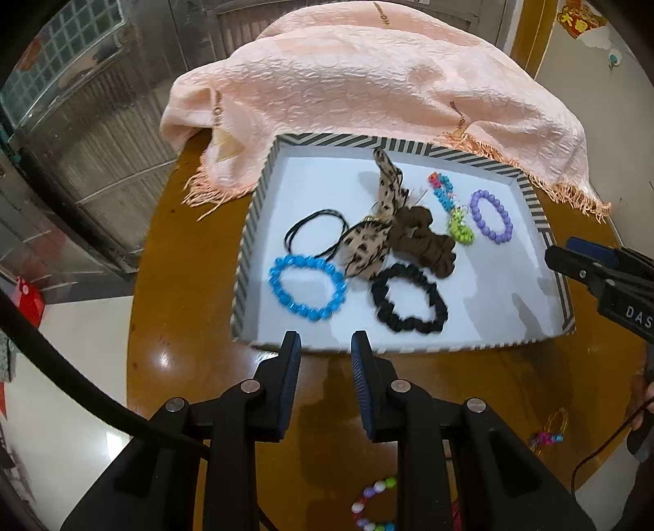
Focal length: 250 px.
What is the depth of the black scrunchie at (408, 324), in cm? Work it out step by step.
Real span ~ 6.0 cm
Edges: (399, 263), (417, 332)
Span in pixels = sqrt((417 - 399)**2 + (332 - 263)**2) = 71 px
Distance = focal length * real span / span in pixels = 250 * 6.0 / 71 = 21.1 cm
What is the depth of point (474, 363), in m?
0.19
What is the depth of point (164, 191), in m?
0.28
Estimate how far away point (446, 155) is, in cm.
25.9
